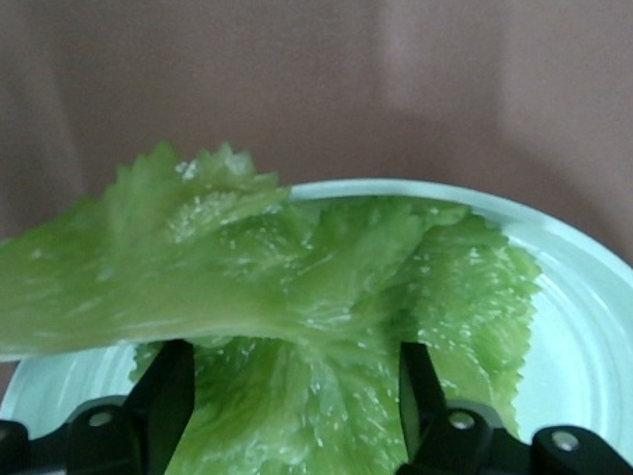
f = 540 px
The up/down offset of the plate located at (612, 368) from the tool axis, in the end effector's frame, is 8 millimetres up.
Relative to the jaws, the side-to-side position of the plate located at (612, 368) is 94 millimetres to the right.
